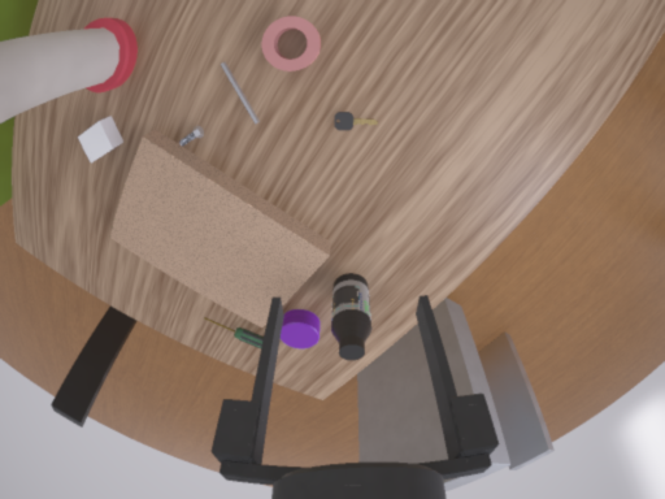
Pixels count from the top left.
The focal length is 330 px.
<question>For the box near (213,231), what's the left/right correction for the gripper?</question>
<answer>About 151 mm left, I think.</answer>
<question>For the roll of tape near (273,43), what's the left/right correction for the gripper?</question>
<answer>About 66 mm left, I think.</answer>
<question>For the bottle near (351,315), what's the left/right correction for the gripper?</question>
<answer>About 11 mm right, I think.</answer>
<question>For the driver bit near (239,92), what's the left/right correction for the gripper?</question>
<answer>About 107 mm left, I think.</answer>
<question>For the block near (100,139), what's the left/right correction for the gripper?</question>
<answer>About 287 mm left, I think.</answer>
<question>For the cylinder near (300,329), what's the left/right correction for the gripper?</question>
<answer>About 56 mm left, I think.</answer>
